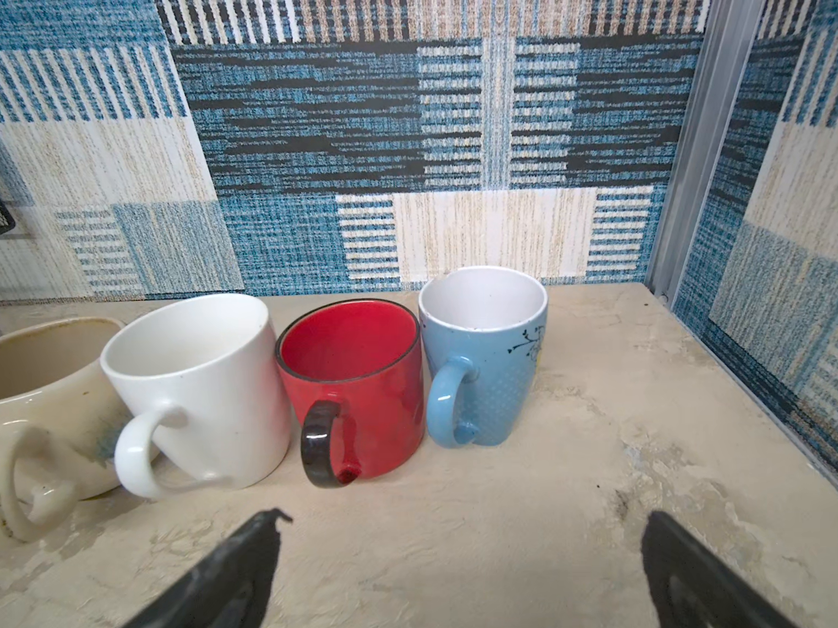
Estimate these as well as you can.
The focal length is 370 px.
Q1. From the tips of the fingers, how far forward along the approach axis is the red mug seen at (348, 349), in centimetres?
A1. It's 18.2 cm.

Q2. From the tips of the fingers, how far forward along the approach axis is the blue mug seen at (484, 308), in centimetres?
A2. It's 18.8 cm.

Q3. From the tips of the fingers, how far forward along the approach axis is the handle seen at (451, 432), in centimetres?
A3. It's 8.8 cm.

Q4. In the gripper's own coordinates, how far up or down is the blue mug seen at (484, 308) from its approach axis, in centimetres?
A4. It's 2.5 cm down in the gripper's frame.

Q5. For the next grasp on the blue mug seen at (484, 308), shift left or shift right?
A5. Right!

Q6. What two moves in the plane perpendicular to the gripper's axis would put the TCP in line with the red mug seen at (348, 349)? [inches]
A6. It's 3.2 in to the left and 2.1 in down.

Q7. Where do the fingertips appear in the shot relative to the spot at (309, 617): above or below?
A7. The fingertips appear above the spot at (309, 617) in the shot.

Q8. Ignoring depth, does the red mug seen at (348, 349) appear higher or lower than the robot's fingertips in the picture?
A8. In the picture, the red mug seen at (348, 349) appears higher than the robot's fingertips.

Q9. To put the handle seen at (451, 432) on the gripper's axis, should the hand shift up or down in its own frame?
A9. In the gripper's frame, the vertical direction toward the handle seen at (451, 432) is down.

